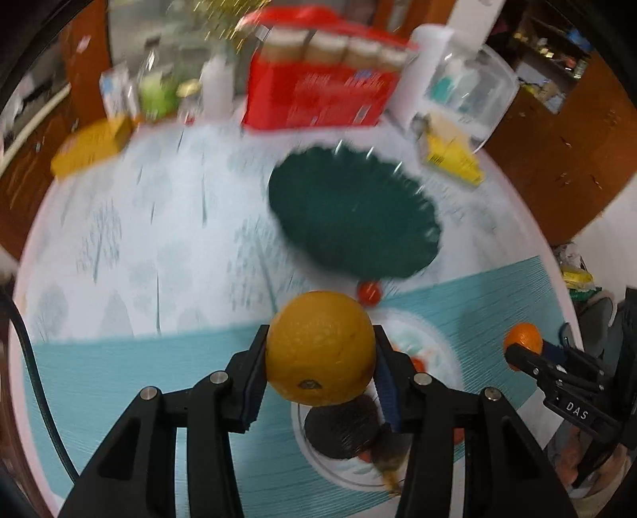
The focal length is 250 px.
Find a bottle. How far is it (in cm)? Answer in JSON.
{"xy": [217, 74], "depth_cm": 30.4}
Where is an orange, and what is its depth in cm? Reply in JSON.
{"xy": [321, 340], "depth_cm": 9.4}
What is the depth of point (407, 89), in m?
0.388
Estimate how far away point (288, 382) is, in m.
0.096
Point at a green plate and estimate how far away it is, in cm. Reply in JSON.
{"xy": [363, 220], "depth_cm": 31.4}
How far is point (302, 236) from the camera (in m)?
0.268
